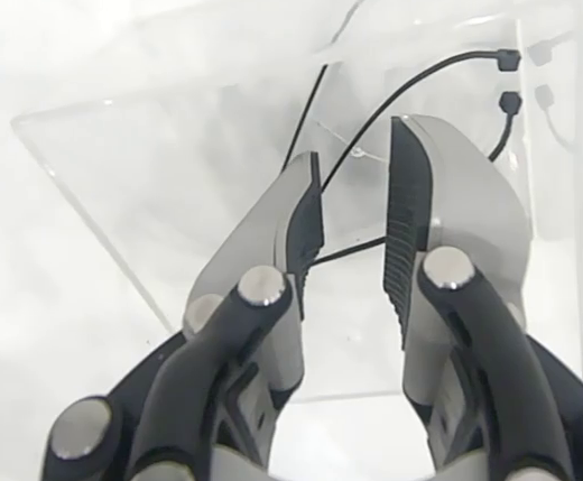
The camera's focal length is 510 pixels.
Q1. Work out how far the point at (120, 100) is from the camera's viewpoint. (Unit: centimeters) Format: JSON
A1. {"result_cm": 13.2}

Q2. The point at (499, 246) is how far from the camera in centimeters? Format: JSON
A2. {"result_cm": 8.7}

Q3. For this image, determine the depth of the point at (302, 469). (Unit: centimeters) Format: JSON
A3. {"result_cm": 27.1}

